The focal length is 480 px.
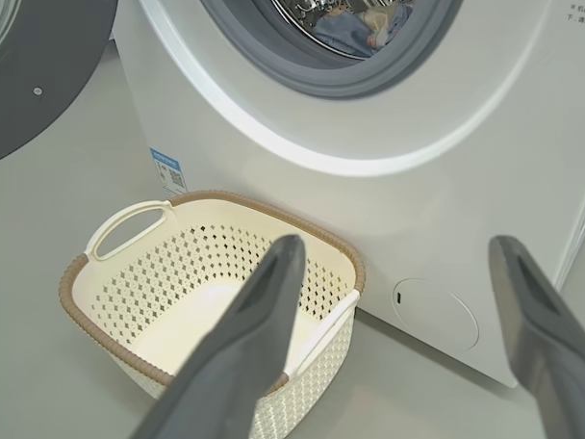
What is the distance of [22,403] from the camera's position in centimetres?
56.8

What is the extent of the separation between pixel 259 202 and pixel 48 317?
0.32 metres

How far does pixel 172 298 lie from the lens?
0.64 metres

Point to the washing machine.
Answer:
[378, 179]

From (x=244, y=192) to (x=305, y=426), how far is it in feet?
0.91

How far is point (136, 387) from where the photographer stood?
0.57m

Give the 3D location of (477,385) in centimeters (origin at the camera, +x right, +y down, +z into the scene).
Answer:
(21.2, 19.2, 52.1)

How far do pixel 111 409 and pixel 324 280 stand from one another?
26.5cm

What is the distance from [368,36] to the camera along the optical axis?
1.739 ft

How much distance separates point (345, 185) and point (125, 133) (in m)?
0.67

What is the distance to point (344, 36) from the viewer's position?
1.735 feet

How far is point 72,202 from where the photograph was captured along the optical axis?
860 mm

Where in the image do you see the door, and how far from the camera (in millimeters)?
[51,52], 483 millimeters

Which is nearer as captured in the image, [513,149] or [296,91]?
[513,149]

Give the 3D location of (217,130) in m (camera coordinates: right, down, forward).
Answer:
(-0.084, -0.104, 0.573)

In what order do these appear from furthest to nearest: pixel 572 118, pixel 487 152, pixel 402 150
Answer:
1. pixel 402 150
2. pixel 487 152
3. pixel 572 118

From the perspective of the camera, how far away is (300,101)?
0.48 m

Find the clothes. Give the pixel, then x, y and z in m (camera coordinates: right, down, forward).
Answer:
(359, 29), at (0.076, -0.218, 0.531)

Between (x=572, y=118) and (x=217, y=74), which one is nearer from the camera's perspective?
(x=572, y=118)

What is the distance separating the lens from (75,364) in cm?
60.3
